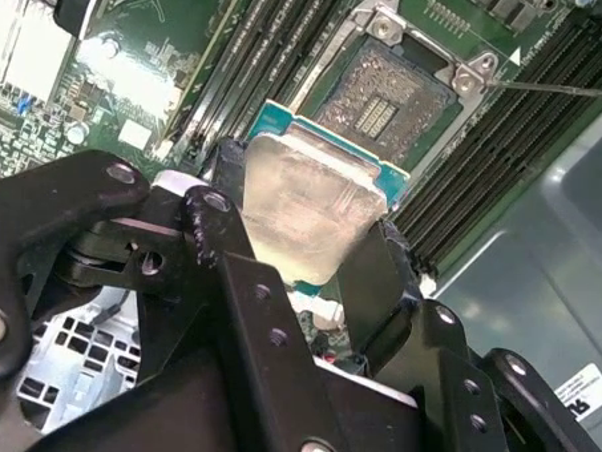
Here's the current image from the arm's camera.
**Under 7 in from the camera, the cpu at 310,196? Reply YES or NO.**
YES

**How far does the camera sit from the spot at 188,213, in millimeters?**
107 mm

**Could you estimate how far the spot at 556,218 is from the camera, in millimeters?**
255 mm

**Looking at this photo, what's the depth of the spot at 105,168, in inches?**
4.0 in

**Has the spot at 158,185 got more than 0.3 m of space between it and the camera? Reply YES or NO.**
NO

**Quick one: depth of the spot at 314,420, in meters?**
0.066 m

